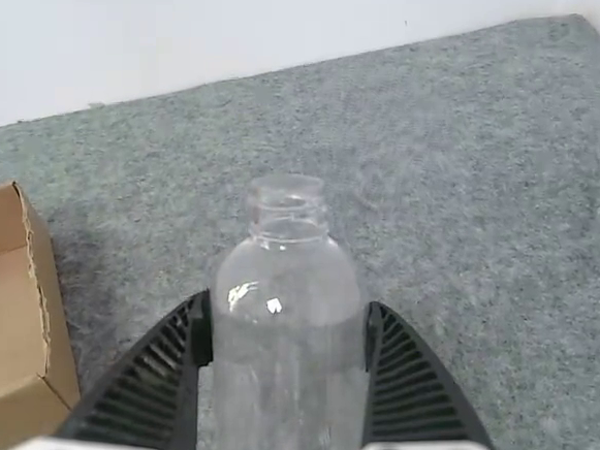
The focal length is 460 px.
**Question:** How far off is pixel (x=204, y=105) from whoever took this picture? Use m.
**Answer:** 0.460

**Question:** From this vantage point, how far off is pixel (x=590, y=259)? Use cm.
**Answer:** 30.9

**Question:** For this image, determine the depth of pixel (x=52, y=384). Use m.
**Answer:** 0.217

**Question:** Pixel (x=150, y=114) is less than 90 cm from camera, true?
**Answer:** Yep

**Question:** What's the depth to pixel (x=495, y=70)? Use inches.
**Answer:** 18.9

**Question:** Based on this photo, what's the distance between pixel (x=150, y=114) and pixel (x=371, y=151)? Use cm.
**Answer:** 21.9

